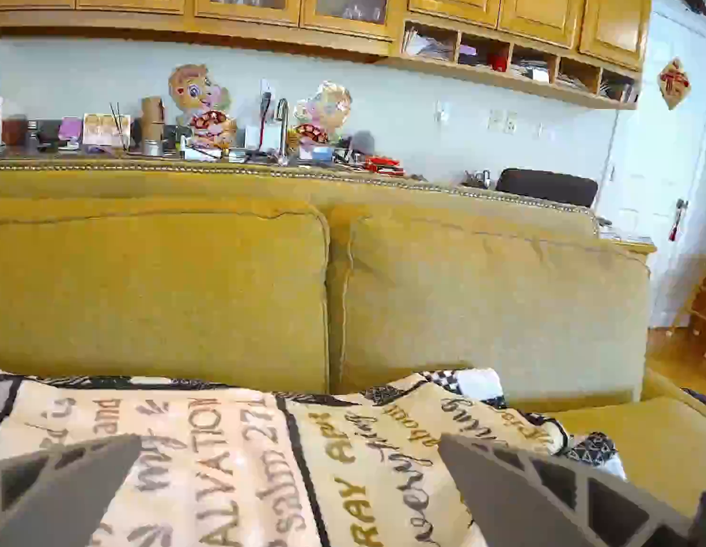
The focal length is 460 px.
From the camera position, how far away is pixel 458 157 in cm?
252.0

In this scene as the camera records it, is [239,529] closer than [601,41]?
Yes

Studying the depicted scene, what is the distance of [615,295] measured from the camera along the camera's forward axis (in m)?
0.837

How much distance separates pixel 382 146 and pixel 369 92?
265mm

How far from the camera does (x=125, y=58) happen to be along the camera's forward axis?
189.2 centimetres

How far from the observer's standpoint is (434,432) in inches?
20.78

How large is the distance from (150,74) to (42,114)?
20.50 inches

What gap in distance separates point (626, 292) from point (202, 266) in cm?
74.7

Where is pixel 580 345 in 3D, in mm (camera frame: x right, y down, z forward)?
(387, 118, 787)

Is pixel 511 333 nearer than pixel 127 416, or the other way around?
pixel 127 416

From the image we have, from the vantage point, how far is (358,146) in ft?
7.397

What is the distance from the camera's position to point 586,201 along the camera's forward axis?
5.944 feet

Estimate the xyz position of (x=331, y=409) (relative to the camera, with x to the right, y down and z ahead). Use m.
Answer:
(-0.021, 0.158, 0.529)

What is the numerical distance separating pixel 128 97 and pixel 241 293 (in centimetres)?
176.0

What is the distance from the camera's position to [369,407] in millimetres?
569

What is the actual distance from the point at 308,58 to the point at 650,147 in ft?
7.077

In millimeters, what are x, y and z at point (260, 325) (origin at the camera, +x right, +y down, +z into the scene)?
(-125, 71, 635)

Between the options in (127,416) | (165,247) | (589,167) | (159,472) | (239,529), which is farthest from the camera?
(589,167)

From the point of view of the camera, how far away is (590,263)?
84.0 cm

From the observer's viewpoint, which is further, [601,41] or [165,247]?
[601,41]

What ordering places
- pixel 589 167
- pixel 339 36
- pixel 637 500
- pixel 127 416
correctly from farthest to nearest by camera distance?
1. pixel 589 167
2. pixel 339 36
3. pixel 127 416
4. pixel 637 500

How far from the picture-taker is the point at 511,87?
8.000 ft

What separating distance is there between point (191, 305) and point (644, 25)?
2727mm
